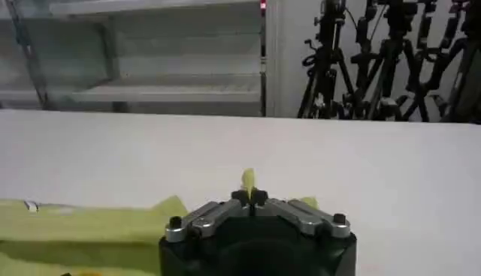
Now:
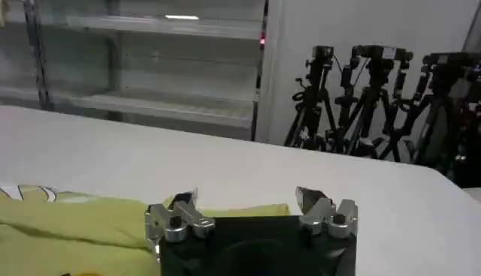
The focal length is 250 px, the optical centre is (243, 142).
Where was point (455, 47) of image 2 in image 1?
out of view
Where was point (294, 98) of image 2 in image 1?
[304, 63]
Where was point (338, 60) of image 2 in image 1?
[351, 12]
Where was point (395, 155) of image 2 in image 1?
[422, 112]
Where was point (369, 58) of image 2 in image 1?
[387, 6]
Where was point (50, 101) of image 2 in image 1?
[50, 100]
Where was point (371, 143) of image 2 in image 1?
[394, 103]
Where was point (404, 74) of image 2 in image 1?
[430, 19]
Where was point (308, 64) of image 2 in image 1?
[317, 22]
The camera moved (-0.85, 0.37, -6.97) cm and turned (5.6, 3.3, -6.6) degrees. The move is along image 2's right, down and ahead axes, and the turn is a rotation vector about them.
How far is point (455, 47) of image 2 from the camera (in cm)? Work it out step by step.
Match in image 1: out of view, so can't triangulate
Depth by eye ≈ 135.2 cm
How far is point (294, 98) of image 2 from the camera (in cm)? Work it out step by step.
Match in image 1: (304, 63)
Lens distortion: small
Without the rotation = (304, 63) rotated by (-5.6, -3.3, 6.6) degrees = (295, 96)
Parallax in y = 96 − 98 = -2 px, too small to triangulate
Depth by eye ≈ 129.8 cm
